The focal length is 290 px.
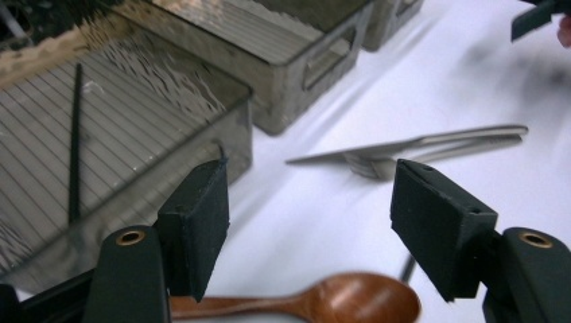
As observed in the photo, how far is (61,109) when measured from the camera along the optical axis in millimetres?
268

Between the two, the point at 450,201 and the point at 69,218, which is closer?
the point at 450,201

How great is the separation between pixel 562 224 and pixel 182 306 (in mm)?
286

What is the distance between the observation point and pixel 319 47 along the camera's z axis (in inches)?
8.87

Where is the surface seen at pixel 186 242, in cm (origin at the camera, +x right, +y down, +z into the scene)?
(-2.3, 1.9, 6.8)

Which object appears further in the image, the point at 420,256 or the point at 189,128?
the point at 189,128

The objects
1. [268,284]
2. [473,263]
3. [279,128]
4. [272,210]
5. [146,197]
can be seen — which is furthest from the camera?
[279,128]

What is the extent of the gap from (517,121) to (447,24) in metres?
0.183

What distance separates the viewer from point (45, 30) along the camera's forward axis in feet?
0.966

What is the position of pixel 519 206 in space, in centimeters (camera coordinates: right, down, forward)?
(19.0, 3.7, 23.4)

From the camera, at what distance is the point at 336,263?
7.86 inches

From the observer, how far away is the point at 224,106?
21.9 centimetres

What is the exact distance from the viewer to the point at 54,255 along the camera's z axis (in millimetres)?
123

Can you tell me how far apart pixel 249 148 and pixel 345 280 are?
0.113 meters

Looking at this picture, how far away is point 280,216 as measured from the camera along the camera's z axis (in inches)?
8.58

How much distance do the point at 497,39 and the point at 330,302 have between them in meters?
0.410

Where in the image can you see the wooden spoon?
(317, 303)

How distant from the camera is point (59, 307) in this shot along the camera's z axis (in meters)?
0.059
